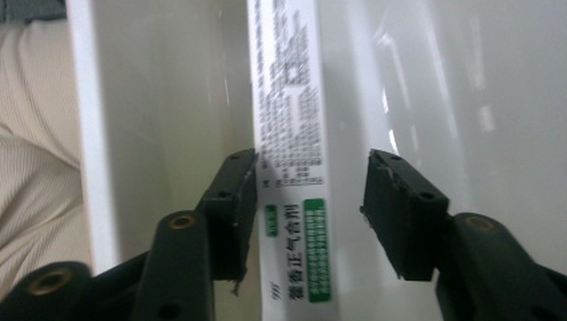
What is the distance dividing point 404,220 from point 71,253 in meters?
0.29

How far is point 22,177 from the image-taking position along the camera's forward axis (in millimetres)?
256

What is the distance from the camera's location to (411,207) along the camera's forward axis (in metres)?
0.07

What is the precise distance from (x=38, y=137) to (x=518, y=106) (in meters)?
0.40

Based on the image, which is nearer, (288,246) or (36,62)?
(288,246)

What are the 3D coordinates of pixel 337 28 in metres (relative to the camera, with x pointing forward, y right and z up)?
(0.205, 0.039, 0.094)

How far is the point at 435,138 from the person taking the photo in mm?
194

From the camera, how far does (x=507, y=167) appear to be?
190 mm

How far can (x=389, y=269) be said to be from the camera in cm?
19.1

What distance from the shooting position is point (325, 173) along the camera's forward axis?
0.262 ft

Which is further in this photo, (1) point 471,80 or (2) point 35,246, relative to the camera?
(2) point 35,246

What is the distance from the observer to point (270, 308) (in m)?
0.08

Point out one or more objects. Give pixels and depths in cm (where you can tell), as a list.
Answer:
- box [288,100]: 8.3 cm
- bin wall [86,134]

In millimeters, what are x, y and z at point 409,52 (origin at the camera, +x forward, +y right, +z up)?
(200, 88, 75)

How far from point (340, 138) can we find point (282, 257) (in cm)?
13.4

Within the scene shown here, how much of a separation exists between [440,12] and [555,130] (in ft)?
0.36

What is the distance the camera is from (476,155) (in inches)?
7.53

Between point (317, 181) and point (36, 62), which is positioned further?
point (36, 62)
